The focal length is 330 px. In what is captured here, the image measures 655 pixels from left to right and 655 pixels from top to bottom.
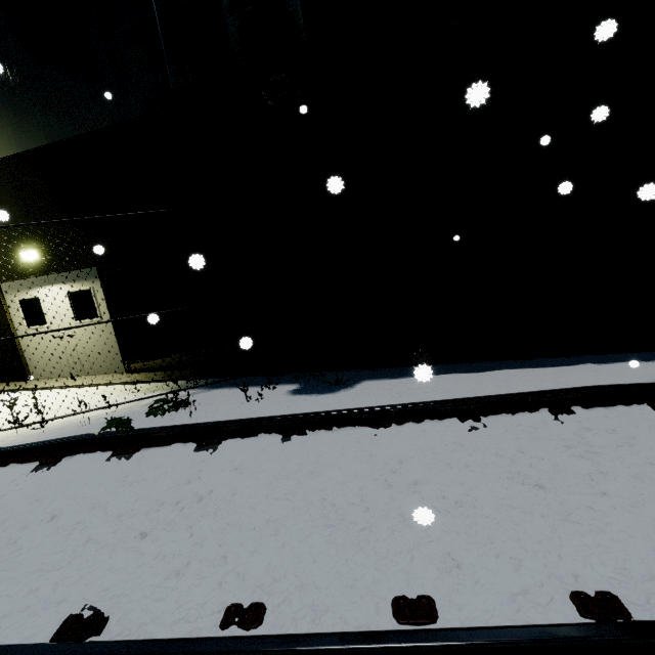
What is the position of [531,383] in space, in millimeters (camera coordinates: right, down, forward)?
(2382, 651, 3820)

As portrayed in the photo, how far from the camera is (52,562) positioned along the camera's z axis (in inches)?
85.7

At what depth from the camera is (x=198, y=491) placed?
2701 mm

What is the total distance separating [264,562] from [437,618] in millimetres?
976

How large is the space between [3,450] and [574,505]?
5324 mm

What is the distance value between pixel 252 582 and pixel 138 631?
0.57 meters

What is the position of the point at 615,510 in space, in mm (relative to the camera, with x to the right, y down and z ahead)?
(1746, 1107, 1984)

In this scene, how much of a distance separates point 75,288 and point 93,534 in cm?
692

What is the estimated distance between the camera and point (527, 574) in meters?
1.67

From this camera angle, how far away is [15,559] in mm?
2238

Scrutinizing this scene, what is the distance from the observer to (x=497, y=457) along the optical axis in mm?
2611

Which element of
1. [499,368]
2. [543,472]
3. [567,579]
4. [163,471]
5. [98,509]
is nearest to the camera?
[567,579]

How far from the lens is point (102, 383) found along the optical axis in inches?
281

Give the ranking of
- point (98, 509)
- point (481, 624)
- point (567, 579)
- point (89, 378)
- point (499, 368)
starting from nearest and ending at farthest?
point (481, 624) < point (567, 579) < point (98, 509) < point (499, 368) < point (89, 378)

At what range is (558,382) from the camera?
12.4 feet

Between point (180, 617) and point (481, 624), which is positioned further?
point (180, 617)

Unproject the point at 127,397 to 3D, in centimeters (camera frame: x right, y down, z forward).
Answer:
(-377, 132, 616)

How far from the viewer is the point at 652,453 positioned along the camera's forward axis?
2461 mm

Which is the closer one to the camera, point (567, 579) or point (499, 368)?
point (567, 579)

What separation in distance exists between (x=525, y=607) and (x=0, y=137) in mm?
10840

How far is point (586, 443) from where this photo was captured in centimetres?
264

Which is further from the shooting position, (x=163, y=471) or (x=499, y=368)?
(x=499, y=368)

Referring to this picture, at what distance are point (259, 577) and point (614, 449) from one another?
273cm
